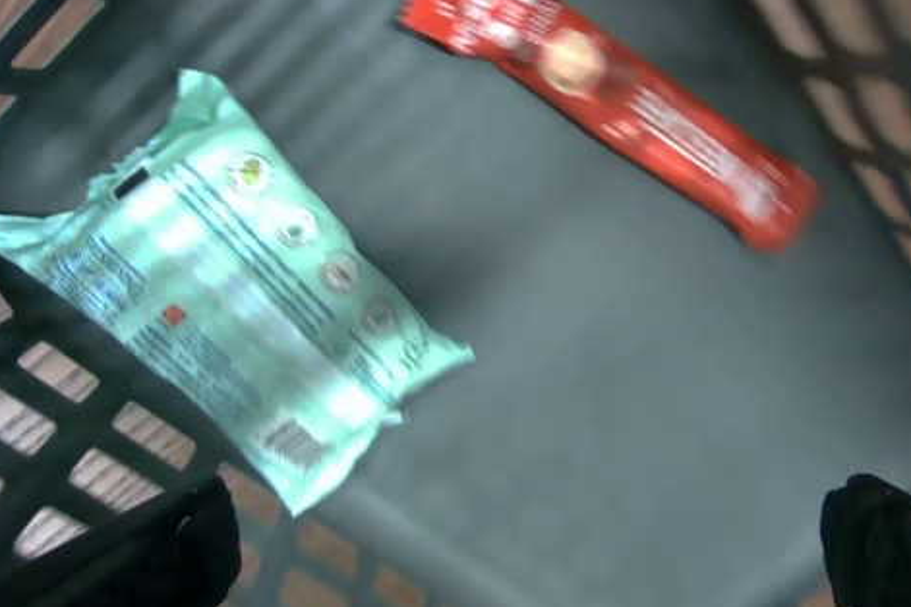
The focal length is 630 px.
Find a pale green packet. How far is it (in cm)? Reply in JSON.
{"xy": [200, 258], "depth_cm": 17.6}
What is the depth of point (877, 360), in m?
0.270
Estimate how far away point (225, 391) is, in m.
0.187
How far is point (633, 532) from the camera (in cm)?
28.4
